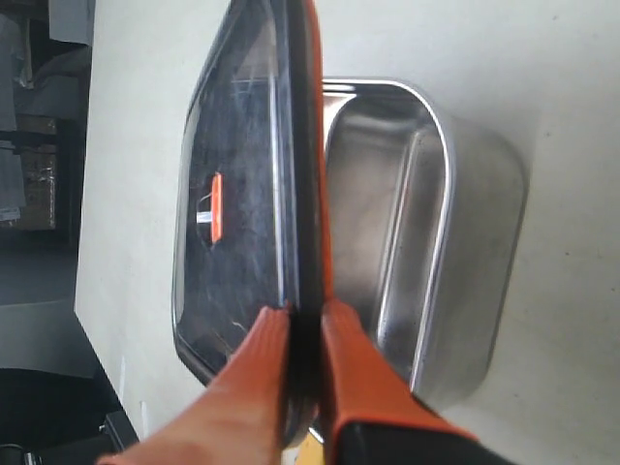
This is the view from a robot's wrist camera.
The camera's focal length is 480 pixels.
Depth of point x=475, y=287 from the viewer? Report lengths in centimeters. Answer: 18.2 centimeters.
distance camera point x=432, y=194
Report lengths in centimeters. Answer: Maybe 23.3 centimeters.
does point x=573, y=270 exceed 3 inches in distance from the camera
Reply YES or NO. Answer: YES
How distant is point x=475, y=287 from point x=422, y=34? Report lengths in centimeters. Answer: About 13.4 centimeters.
